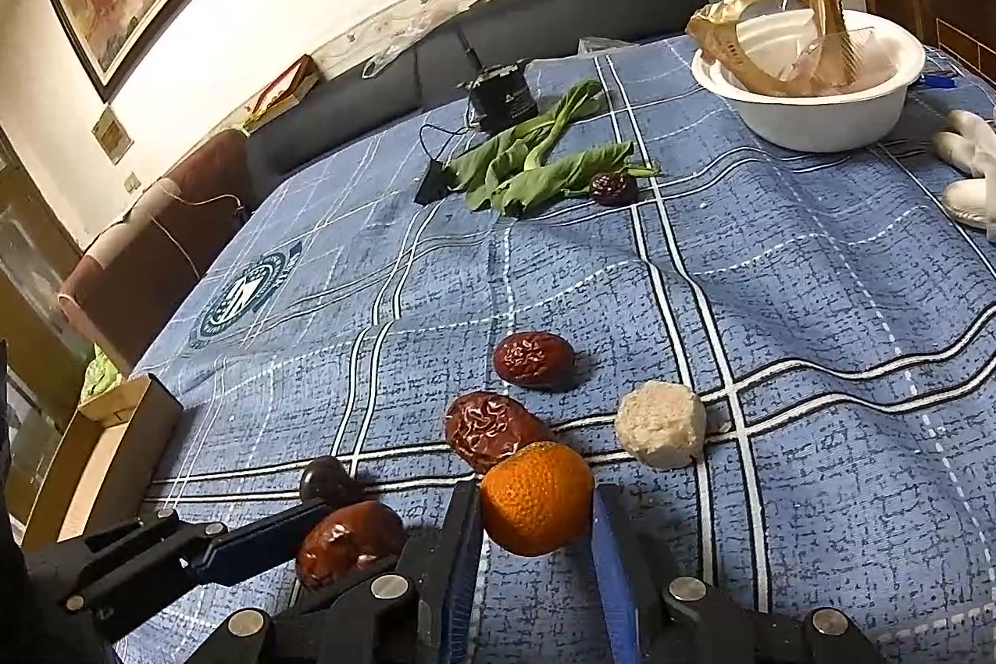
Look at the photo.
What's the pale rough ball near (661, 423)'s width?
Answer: 1.1 inches
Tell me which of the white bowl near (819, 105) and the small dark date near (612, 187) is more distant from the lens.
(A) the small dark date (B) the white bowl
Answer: A
